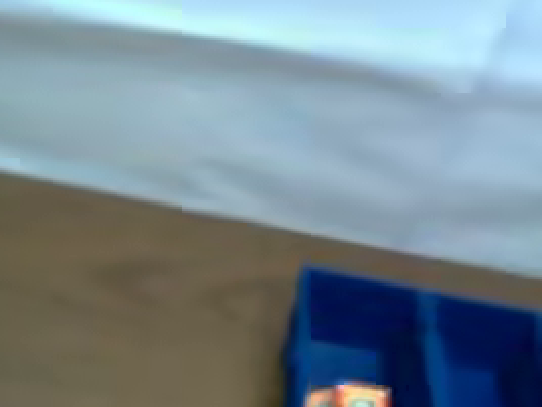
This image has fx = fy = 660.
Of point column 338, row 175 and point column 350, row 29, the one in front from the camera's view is point column 350, row 29.
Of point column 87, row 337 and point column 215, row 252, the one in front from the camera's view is point column 87, row 337.
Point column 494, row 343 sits 542 millimetres from the camera.
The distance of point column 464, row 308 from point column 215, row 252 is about 225 millimetres.
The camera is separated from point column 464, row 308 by 520 millimetres.
